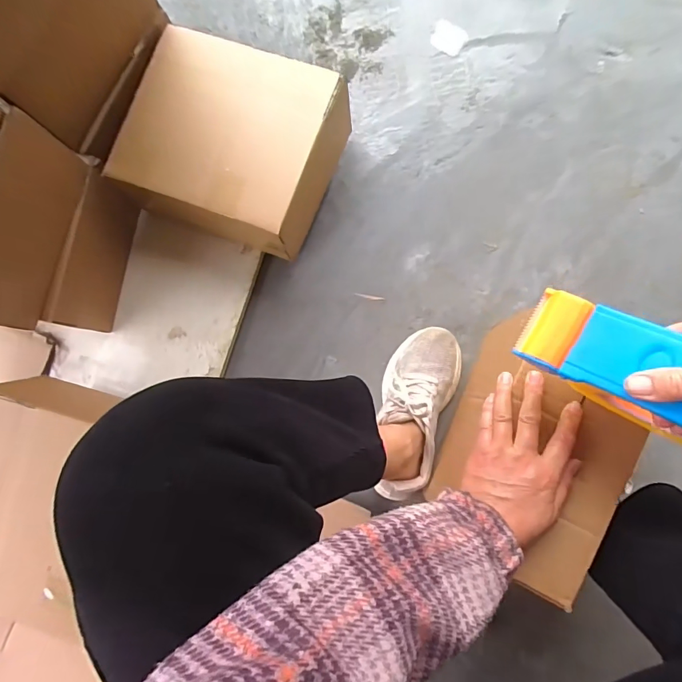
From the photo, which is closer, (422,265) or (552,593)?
(552,593)

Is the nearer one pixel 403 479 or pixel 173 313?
pixel 403 479

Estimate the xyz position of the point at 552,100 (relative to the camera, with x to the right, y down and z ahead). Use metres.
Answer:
(0.334, -0.380, 0.665)

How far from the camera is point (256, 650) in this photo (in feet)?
0.770

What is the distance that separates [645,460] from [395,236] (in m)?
0.503

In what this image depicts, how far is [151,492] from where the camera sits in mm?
282

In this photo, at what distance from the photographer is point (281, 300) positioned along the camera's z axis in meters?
0.682

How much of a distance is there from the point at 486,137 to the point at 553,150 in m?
0.105

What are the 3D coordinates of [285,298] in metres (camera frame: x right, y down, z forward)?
(-0.089, -0.069, 0.682)

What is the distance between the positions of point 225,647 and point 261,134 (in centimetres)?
56.3

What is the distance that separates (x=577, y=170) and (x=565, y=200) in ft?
0.168

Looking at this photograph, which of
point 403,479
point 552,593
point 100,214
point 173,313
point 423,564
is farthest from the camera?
point 173,313

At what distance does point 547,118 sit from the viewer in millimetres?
662

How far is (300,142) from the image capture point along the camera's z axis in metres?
0.559

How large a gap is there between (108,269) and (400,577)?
60.7cm

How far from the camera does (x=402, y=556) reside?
1.006 feet

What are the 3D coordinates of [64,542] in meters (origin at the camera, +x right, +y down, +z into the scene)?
(-0.162, 0.118, 0.247)

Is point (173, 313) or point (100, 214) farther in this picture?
point (173, 313)

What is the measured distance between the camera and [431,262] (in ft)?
2.173

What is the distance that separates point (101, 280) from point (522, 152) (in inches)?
26.78

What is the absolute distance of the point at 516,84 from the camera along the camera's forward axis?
0.672m

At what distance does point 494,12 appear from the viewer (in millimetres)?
684

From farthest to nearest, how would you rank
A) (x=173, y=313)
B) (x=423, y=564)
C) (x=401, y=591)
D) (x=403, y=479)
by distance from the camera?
(x=173, y=313), (x=403, y=479), (x=423, y=564), (x=401, y=591)
